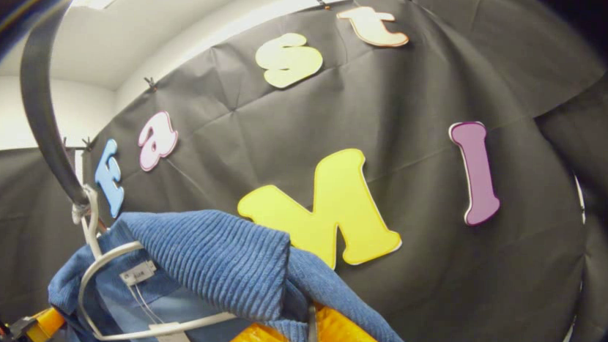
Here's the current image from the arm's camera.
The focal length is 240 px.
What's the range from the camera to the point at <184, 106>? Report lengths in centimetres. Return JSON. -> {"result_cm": 75.6}
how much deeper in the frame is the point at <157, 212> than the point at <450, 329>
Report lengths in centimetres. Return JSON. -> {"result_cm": 25.1}
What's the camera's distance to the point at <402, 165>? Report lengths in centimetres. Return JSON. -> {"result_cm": 53.8}
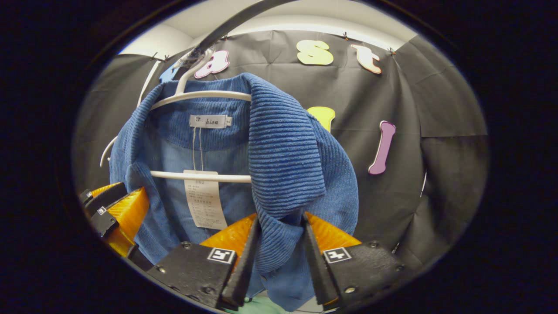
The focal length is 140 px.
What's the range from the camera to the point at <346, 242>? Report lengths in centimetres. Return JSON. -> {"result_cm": 7.4}
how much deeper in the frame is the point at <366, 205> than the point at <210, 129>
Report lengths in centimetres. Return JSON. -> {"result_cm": 48.1}
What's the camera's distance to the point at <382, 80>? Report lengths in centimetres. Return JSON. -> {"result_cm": 50.3}
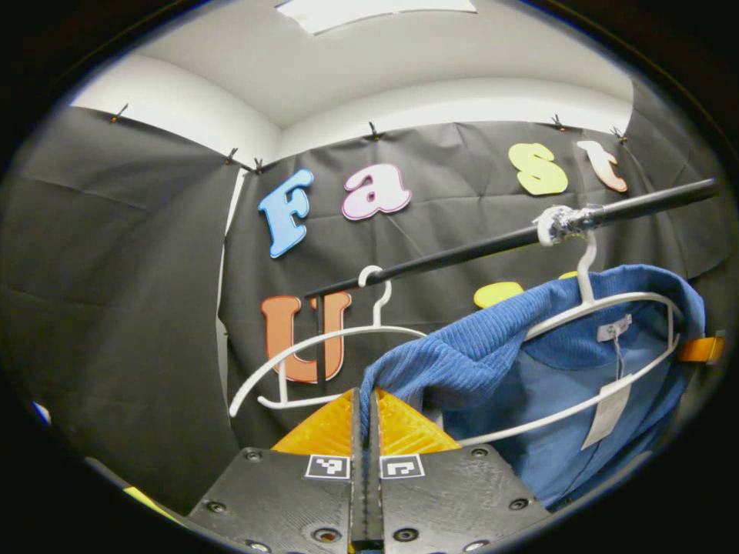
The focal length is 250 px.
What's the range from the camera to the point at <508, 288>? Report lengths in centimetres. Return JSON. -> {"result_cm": 51.0}
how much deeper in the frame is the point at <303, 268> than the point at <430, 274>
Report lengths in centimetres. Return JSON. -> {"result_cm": 13.4}
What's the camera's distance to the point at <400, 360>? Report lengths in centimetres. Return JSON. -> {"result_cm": 14.6}
